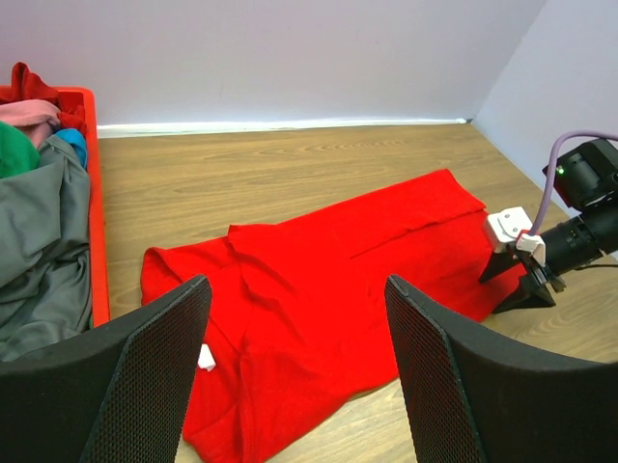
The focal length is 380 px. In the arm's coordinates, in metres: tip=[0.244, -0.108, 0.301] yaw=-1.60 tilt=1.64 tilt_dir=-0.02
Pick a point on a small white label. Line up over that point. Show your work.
Small white label: at (207, 364)
Where the gripper would land: (236, 460)
Error right in the picture ≈ -0.043 m
Error up in the picture ≈ 0.087 m
Picture right, in the arm's axes = (cos(yaw), sin(yaw)) = (cos(-1.60), sin(-1.60)) = (-0.029, -1.000)
Picture up, in the arm's axes = (-sin(yaw), cos(yaw)) = (1.000, -0.029)
Move = error right * picture right + error up * picture up = -0.043 * (-0.029, -1.000) + 0.087 * (1.000, -0.029) = (0.088, 0.040) m
Target = tip + move = (0.244, -0.108) + (0.088, 0.040) = (0.332, -0.068) m
Length of the move = sqrt(0.088^2 + 0.040^2) = 0.097 m
Lined up before the move (within 0.02 m)? 0.097 >= 0.02, so no
